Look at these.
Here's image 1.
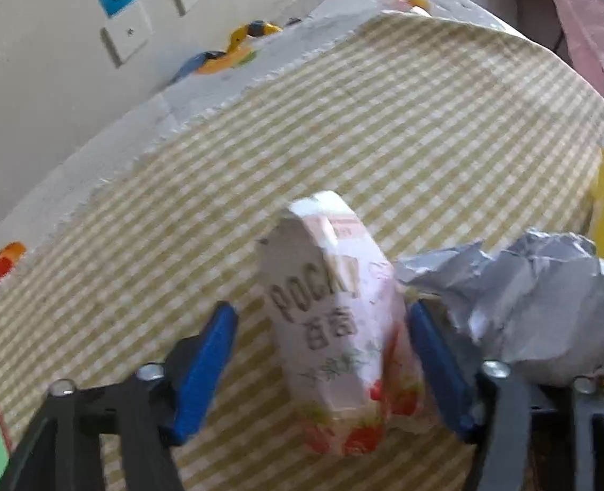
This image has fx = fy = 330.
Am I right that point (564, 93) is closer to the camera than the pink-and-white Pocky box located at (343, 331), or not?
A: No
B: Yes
A
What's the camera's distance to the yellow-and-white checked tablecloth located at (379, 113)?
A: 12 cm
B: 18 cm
B
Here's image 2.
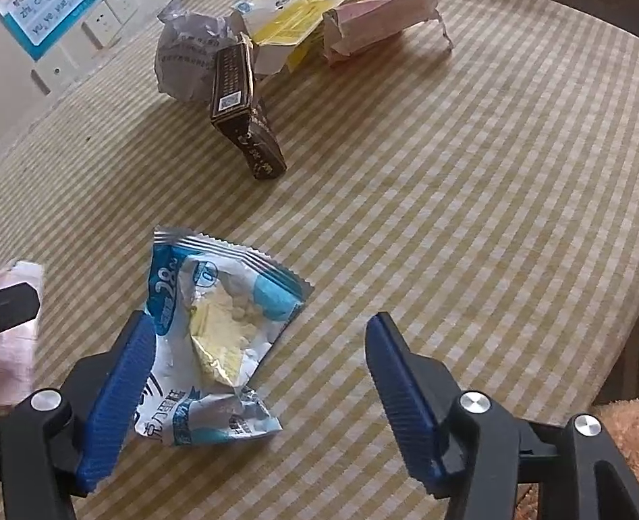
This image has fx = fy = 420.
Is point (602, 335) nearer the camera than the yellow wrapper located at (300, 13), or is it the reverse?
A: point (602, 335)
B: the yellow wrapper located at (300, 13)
A
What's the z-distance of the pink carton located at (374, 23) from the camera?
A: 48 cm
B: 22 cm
B
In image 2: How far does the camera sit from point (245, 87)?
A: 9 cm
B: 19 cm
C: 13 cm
B
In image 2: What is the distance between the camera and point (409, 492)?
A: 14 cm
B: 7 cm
A
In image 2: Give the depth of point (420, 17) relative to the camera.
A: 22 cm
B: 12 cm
A
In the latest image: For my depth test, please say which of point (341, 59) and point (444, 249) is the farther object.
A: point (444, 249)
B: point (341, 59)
B
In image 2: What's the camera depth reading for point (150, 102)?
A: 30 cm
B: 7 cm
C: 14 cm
A
